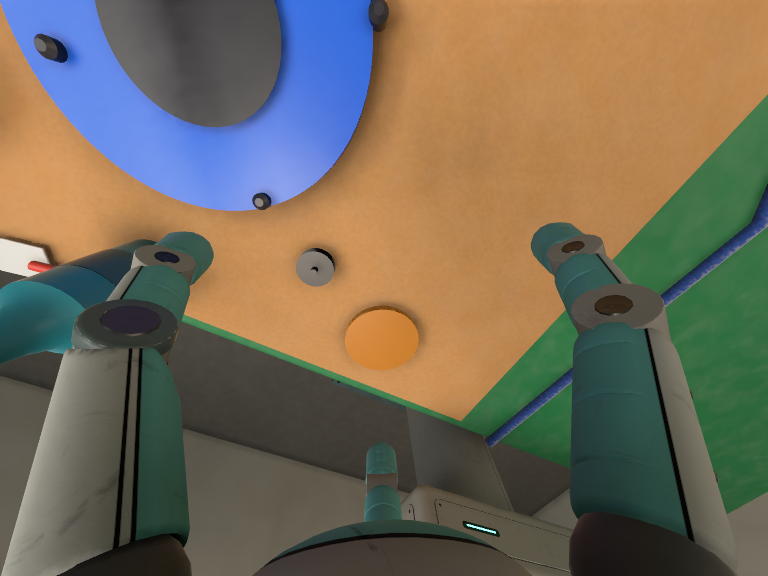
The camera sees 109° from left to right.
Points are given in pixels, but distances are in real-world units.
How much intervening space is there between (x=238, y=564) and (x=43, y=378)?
1.22 meters

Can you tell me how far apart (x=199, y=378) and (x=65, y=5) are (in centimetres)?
142.5

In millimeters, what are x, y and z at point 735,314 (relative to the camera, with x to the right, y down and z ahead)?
(511, 38, 399)

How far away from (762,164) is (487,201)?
31.4 cm

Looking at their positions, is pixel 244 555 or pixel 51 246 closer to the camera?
pixel 51 246

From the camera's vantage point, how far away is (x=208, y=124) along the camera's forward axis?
24.2 centimetres

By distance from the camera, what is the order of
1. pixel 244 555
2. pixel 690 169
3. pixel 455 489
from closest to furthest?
1. pixel 690 169
2. pixel 455 489
3. pixel 244 555

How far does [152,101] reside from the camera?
0.764 ft

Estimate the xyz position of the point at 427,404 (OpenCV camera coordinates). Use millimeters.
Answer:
(70, 189, 445)

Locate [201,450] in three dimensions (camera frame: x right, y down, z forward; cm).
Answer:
(-92.6, 82.4, 139.4)

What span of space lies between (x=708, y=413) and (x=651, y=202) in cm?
45.1

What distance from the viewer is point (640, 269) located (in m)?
0.36

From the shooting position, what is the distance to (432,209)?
313 millimetres

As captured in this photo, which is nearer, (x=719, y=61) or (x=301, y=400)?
(x=719, y=61)

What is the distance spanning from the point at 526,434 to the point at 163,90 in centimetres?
66.6

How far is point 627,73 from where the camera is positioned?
26.7cm

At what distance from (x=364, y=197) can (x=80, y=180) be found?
0.29 meters

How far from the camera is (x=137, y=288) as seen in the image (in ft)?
0.29

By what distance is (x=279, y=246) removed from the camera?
0.32 metres

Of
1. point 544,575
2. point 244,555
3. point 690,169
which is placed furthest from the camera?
point 244,555

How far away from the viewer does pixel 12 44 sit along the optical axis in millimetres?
237

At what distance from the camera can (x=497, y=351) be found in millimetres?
405
